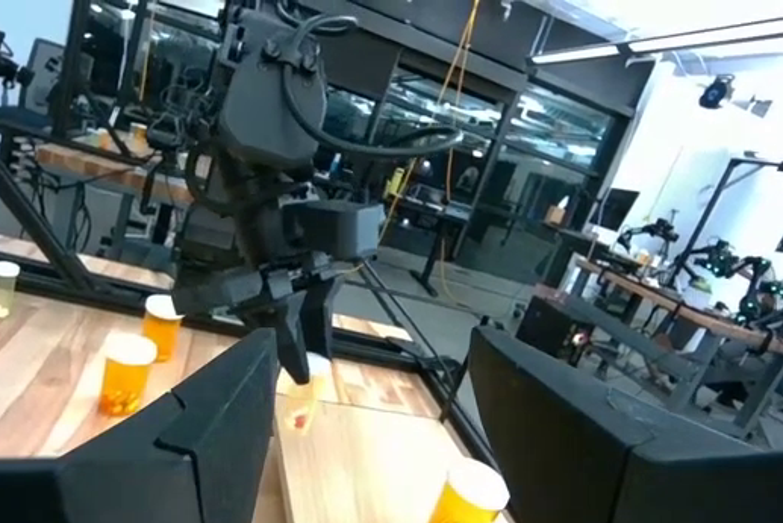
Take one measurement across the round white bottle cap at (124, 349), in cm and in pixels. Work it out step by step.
True span ≈ 4.5 cm
Edges: (105, 349), (156, 349)
Span in pixels = 156 - 105 = 51 px
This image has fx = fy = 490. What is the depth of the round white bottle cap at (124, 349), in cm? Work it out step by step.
Depth = focal length · true span / span in pixels = 490 · 4.5 / 51 = 43.2 cm
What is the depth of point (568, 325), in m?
3.454
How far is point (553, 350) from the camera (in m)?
3.520
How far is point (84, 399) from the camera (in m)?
0.472
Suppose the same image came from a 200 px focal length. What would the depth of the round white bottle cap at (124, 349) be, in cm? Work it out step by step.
Depth = focal length · true span / span in pixels = 200 · 4.5 / 51 = 17.6 cm
